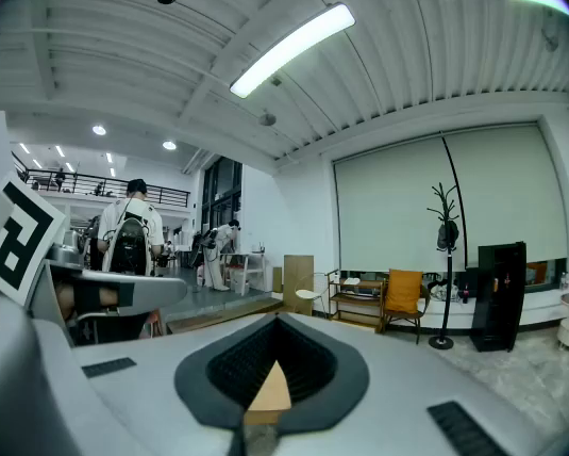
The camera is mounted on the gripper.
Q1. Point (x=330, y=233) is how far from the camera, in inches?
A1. 95.1 inches

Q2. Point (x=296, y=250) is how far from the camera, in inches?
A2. 109.3 inches

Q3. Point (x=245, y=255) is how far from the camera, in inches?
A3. 102.1 inches

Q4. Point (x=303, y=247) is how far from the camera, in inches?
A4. 106.0 inches

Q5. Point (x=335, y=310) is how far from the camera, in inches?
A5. 83.7 inches

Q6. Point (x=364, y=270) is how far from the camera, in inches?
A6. 86.7 inches

